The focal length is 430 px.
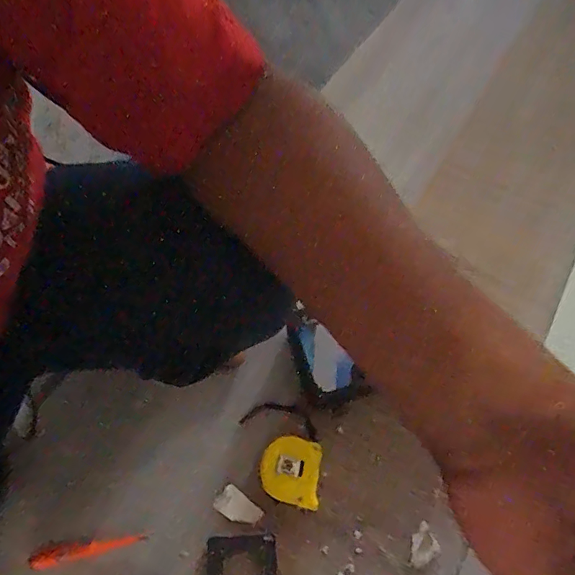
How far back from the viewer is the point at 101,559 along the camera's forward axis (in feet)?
1.683

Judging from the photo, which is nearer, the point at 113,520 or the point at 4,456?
the point at 4,456

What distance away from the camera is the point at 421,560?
0.512 meters

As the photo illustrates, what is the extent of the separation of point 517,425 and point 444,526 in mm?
451

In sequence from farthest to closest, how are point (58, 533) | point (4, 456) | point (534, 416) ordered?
point (58, 533), point (4, 456), point (534, 416)

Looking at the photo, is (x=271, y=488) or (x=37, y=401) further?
(x=271, y=488)

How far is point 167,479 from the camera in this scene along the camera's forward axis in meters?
0.549

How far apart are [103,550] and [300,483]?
0.819 ft

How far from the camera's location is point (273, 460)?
54.4cm

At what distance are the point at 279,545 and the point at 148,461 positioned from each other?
19.5 centimetres

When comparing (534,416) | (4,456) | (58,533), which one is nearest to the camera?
(534,416)

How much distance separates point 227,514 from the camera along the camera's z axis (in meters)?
0.542

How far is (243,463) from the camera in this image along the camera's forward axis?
1.859 feet

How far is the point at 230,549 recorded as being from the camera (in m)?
0.524

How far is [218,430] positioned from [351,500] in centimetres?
19.4

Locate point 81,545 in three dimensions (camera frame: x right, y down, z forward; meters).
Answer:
(-0.248, 0.310, 0.514)

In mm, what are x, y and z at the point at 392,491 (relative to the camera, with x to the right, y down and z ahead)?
(133, 259, 542)

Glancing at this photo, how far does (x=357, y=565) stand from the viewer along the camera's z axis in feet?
1.702

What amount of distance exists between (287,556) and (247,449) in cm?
13.4

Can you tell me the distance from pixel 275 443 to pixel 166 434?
0.144 metres

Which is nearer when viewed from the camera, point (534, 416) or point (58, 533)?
point (534, 416)

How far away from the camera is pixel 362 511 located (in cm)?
54.0

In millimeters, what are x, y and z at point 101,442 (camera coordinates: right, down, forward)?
(-235, 196, 540)
